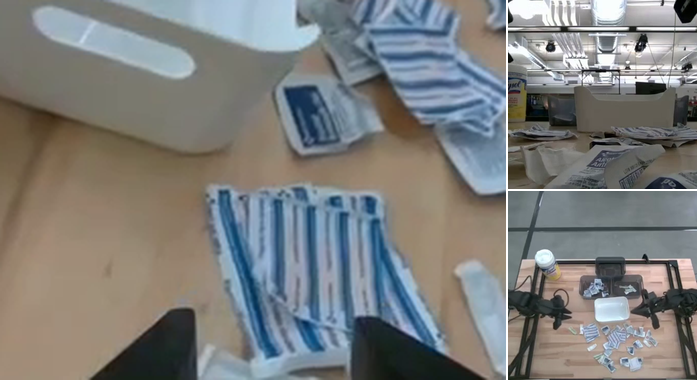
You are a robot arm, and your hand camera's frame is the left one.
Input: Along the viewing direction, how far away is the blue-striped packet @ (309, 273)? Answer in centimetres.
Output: 28.1cm.
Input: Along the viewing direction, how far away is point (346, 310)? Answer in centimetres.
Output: 27.9cm.
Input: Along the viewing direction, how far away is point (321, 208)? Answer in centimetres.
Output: 30.0cm.
